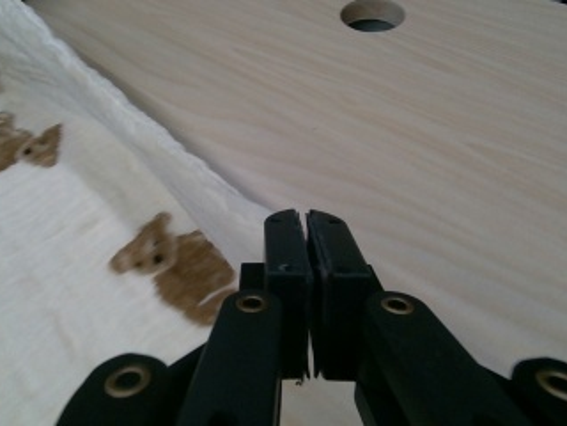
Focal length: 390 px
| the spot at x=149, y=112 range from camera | 252 millimeters. |
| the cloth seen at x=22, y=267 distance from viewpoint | 192 millimeters. |
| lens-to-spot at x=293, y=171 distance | 217 millimeters. |
